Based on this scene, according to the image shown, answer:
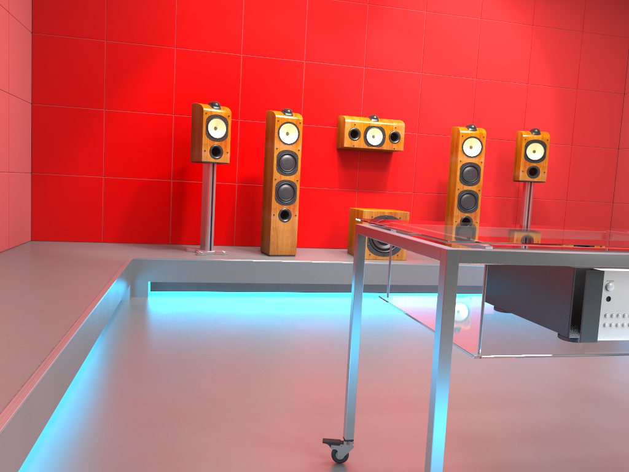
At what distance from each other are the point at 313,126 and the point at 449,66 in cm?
129

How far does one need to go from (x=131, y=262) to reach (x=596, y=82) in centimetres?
429

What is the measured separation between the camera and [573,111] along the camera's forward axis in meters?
4.91

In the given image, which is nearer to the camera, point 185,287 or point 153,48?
point 185,287

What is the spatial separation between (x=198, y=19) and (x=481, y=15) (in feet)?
7.77

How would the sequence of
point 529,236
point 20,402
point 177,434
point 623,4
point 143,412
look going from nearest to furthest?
point 529,236
point 20,402
point 177,434
point 143,412
point 623,4

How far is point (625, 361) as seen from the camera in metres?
2.65

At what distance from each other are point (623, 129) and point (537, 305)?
462 cm

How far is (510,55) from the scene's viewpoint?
4722mm

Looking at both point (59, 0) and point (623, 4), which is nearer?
point (59, 0)

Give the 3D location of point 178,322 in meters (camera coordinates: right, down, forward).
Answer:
(-0.73, 0.46, 2.93)

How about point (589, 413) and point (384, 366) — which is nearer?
point (589, 413)

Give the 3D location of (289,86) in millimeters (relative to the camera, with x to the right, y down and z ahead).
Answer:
(-198, -1191, 4339)

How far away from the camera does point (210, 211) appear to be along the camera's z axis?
12.6ft

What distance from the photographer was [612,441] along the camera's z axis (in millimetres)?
1760

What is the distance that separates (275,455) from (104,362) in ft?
3.40

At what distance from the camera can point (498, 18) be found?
4.66 meters

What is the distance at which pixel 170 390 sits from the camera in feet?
6.52

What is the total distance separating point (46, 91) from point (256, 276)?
6.81 ft

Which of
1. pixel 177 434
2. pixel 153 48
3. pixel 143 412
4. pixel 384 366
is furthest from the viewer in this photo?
pixel 153 48

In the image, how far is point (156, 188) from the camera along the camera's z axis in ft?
13.8

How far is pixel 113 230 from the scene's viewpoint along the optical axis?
4164 millimetres

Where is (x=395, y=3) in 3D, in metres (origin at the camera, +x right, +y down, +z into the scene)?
(0.66, -1.90, 4.46)
